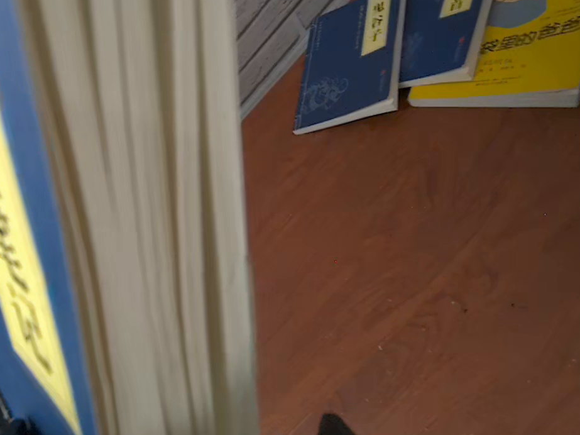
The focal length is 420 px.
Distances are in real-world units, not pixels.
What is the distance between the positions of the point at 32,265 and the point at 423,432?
16.09 inches

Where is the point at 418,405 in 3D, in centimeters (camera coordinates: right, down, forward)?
(10.5, 15.1, 41.3)

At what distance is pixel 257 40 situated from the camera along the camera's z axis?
0.689 meters

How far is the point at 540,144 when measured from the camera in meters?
0.456

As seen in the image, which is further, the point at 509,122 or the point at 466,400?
the point at 509,122

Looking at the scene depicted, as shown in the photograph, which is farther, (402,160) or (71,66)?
(402,160)

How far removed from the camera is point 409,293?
17.76 inches

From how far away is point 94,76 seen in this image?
0.048 metres

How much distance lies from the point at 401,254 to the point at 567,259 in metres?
0.124

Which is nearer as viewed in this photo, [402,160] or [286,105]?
[402,160]

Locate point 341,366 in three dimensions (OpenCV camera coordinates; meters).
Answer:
(0.045, 0.137, 0.450)

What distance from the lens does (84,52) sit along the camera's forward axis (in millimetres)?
46

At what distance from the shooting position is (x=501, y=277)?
0.426 metres

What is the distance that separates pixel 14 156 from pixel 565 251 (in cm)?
44.4

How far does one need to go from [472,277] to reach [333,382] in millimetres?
156

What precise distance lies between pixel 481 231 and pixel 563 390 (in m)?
0.130

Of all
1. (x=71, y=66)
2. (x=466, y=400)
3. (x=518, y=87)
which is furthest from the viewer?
(x=518, y=87)

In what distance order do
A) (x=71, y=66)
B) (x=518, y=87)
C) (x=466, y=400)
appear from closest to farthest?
(x=71, y=66) < (x=466, y=400) < (x=518, y=87)

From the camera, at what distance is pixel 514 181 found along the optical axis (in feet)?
1.480

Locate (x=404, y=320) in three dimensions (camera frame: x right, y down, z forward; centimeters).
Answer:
(10.1, 9.0, 44.4)

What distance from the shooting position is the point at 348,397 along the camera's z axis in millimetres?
437

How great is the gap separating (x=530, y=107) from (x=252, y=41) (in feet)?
1.286

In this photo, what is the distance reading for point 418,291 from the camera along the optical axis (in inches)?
17.65
